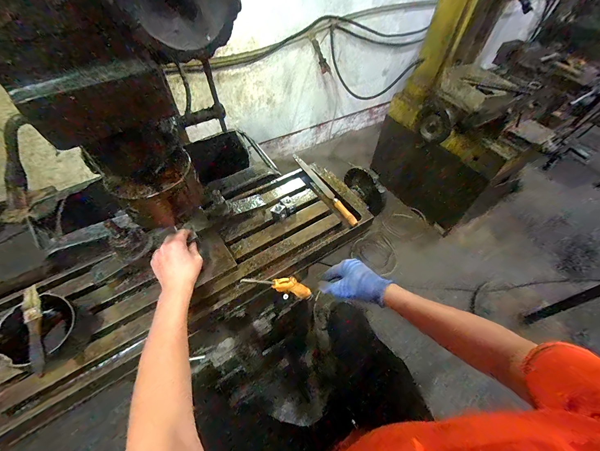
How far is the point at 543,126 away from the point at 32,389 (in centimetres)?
186.6

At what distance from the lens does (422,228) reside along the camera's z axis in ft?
5.515

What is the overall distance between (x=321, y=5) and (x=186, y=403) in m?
1.867

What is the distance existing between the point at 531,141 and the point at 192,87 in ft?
5.627

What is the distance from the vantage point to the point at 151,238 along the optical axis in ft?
1.626

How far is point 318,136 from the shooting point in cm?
216.5

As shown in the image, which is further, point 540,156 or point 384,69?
point 384,69

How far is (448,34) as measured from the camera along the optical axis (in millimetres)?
1248

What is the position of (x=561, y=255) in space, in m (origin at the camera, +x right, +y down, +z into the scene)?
(1.190, 0.135, 1.161)

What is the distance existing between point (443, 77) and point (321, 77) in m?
0.982

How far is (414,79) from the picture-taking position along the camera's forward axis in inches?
55.33

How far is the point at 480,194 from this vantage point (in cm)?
139.8

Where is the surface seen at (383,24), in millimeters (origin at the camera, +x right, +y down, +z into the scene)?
(602, -1451, 1843)

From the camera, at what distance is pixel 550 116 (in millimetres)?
1148

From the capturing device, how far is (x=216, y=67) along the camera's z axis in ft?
4.543

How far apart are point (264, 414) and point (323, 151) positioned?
2039mm

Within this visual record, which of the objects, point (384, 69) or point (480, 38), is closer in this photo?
point (480, 38)

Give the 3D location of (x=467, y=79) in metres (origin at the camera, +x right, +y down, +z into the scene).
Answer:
(0.628, -0.546, 0.957)

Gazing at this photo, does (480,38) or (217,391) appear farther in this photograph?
(480,38)

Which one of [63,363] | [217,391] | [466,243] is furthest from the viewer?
[466,243]

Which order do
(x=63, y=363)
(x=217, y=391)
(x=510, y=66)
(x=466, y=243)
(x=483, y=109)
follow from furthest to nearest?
(x=466, y=243)
(x=510, y=66)
(x=483, y=109)
(x=217, y=391)
(x=63, y=363)

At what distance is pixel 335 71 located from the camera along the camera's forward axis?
1.699 metres

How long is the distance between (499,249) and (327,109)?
1.523 meters
